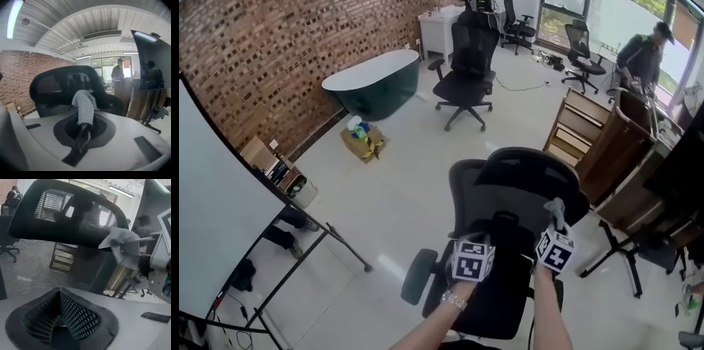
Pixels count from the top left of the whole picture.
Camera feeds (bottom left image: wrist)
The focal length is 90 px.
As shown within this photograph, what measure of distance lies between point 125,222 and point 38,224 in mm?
260

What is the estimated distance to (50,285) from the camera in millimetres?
307

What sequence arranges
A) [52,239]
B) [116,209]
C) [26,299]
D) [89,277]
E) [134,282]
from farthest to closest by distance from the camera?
[134,282]
[89,277]
[116,209]
[52,239]
[26,299]

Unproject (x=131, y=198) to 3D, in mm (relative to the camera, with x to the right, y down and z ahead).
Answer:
(2117, -2599, 3279)

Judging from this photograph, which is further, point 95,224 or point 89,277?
point 89,277

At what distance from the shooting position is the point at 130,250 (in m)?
0.22

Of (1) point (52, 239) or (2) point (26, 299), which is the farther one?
(1) point (52, 239)

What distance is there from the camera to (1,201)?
1740 millimetres

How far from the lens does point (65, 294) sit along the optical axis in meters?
0.09

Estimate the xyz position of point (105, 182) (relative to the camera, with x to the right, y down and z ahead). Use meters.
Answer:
(1.001, -3.025, 2.819)

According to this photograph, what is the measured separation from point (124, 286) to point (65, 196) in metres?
1.46

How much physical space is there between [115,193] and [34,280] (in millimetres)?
4366

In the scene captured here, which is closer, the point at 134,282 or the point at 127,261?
the point at 127,261

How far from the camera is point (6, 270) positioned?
0.21m

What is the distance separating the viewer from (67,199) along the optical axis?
7.02 inches

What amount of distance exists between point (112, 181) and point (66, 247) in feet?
13.02

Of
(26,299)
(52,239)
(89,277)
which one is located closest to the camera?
(26,299)

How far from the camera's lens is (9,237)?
17.1 cm

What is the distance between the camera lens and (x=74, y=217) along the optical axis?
0.21 m

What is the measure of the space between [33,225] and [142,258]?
257mm

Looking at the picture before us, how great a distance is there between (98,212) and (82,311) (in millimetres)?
243

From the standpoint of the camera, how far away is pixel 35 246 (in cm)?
21.5

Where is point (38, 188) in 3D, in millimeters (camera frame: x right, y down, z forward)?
(-86, -144, 124)
